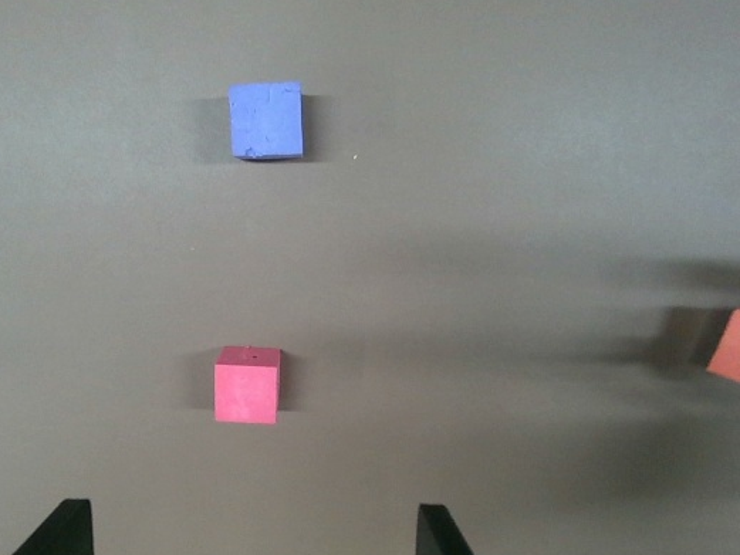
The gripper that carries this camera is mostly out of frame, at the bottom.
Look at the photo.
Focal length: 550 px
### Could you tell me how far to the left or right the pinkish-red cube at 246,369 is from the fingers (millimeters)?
For the pinkish-red cube at 246,369: 32 mm to the left.

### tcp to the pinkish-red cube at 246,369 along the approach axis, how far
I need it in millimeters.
Close to 363 mm.

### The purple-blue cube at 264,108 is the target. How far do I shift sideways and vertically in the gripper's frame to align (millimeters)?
Aligning the claw with the purple-blue cube at 264,108 in the end effector's frame takes 12 mm to the left and 220 mm up.

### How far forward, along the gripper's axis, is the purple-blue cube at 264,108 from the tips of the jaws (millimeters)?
322 mm or so.

